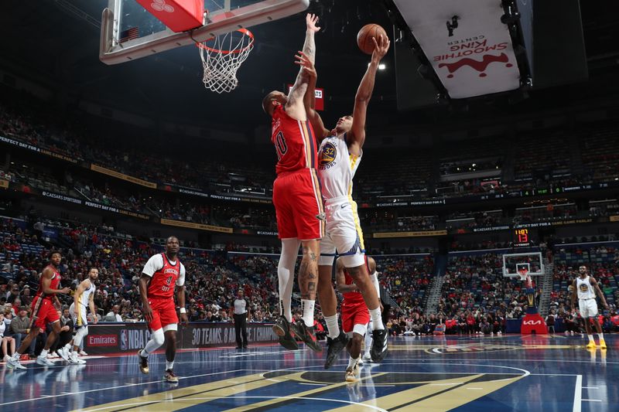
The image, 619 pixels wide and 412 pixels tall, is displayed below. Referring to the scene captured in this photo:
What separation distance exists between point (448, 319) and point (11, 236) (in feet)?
68.6

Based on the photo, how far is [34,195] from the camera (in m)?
25.9

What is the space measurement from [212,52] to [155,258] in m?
8.52

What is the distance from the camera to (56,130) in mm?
30516

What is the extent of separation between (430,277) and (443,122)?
1300 centimetres

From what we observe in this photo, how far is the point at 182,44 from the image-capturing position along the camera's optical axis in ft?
24.9

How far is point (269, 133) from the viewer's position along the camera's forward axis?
42.9 metres

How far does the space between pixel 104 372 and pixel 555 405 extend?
740cm

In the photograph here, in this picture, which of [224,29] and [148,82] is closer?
[224,29]

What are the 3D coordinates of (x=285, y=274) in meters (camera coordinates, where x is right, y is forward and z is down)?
(-0.22, 4.93, 0.65)

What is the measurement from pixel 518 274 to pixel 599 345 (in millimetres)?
11679

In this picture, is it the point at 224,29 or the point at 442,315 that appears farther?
the point at 442,315

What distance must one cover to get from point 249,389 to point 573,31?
10.4 metres

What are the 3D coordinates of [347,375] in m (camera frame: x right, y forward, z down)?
(0.48, 6.79, 2.19)

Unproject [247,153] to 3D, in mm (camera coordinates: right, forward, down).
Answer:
(-4862, 41531, -4159)

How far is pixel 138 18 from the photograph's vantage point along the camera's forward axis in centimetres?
796

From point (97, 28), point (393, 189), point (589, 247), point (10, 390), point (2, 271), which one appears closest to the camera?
point (10, 390)

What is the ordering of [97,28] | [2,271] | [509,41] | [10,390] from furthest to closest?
[97,28]
[2,271]
[509,41]
[10,390]

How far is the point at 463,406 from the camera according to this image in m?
4.59

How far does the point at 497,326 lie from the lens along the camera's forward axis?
25.0 metres

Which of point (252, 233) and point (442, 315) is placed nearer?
point (442, 315)

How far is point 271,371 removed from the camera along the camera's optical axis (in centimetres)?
859

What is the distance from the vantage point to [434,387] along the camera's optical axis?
5.96m
